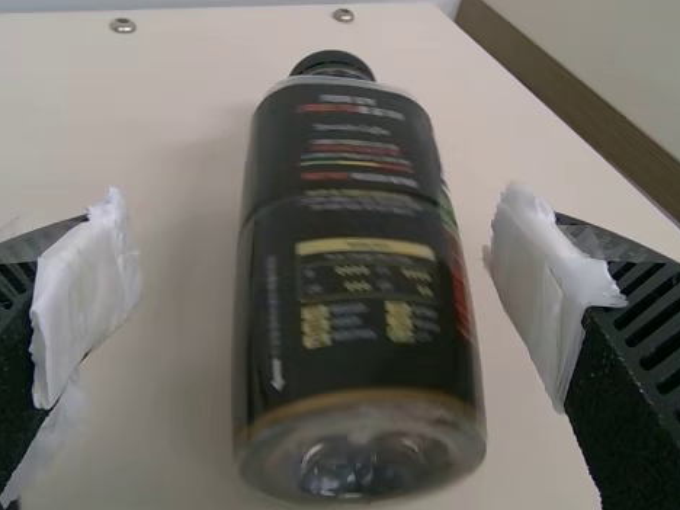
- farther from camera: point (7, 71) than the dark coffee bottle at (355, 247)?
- Yes.
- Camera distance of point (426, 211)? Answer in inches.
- Roughly 6 in.
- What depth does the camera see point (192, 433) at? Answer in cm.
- Roughly 17 cm.
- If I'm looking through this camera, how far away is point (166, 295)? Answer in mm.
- Roughly 195 mm.
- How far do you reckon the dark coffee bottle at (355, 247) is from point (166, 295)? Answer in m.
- Roughly 0.09 m.
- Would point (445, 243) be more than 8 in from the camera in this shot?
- No.
